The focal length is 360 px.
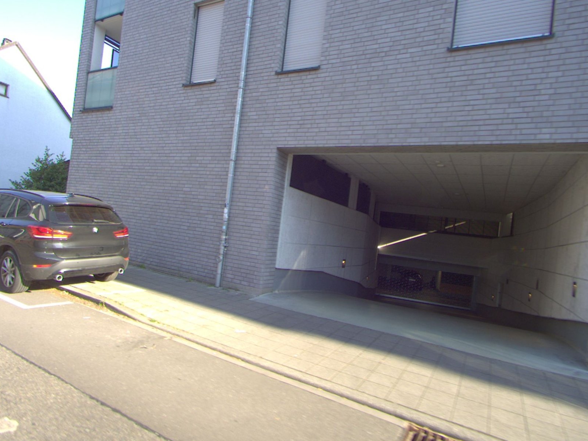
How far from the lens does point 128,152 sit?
9.78m

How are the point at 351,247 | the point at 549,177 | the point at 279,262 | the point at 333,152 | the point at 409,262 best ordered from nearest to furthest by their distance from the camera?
1. the point at 333,152
2. the point at 279,262
3. the point at 549,177
4. the point at 351,247
5. the point at 409,262

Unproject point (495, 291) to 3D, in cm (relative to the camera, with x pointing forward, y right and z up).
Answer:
(1715, 949, -320)

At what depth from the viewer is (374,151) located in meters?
7.01

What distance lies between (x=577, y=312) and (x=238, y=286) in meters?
6.18

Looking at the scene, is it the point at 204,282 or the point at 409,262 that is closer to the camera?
the point at 204,282

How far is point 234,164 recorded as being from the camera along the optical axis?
7971 mm

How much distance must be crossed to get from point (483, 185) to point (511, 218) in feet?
24.9

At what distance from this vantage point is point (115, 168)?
10.0 meters

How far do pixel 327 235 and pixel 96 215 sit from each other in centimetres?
577

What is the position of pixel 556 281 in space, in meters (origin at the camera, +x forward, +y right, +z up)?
(8.34, 5.98, -1.34)

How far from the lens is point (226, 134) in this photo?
822cm

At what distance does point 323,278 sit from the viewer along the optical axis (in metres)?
10.4

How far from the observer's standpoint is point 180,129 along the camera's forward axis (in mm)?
8929

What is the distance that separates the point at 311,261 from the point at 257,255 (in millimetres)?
2302

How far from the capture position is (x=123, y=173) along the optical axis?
32.3ft

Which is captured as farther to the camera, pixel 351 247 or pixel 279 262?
pixel 351 247

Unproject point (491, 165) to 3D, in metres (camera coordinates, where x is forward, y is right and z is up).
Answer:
(8.51, 4.55, 1.21)

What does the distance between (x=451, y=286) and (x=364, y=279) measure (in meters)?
15.7

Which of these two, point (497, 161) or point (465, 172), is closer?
point (497, 161)

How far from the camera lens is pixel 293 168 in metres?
8.31

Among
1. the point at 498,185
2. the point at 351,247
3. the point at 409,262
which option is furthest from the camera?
the point at 409,262

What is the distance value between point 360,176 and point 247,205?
5.24 m
